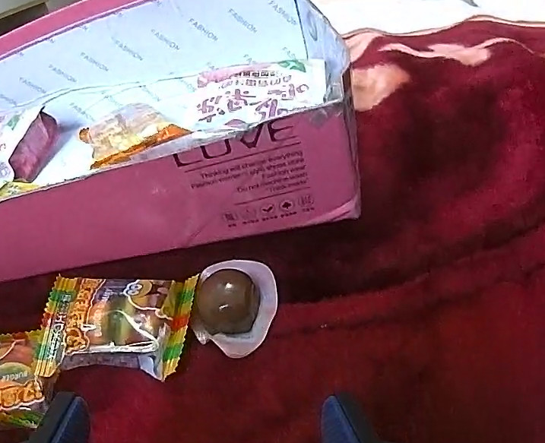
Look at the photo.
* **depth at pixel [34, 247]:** 18.4 cm
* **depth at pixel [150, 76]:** 30.9 cm
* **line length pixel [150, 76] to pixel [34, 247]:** 17.0 cm
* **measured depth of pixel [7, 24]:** 170.2 cm
